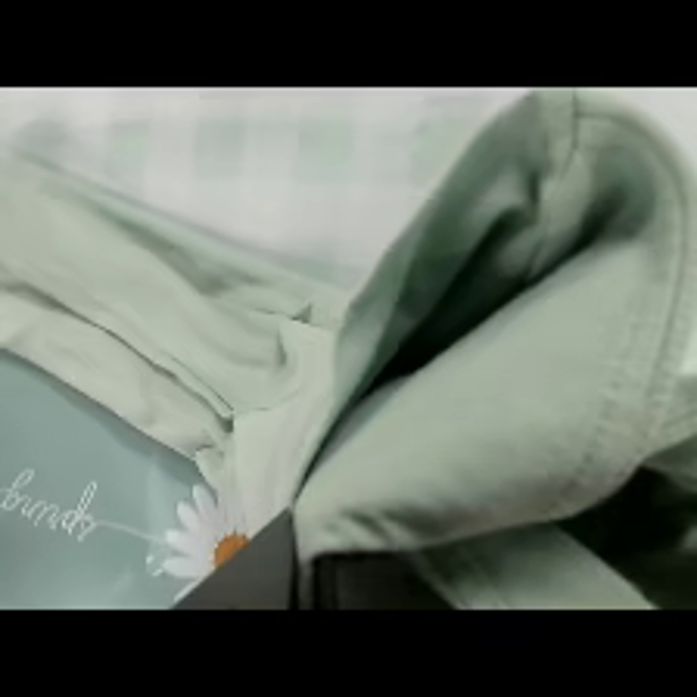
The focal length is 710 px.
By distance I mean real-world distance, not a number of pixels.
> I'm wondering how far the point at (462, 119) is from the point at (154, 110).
21.6 centimeters
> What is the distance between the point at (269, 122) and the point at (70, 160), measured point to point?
15.9 centimeters
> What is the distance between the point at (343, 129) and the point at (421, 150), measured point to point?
5.4 centimeters
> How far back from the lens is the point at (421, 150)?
41.8 centimeters
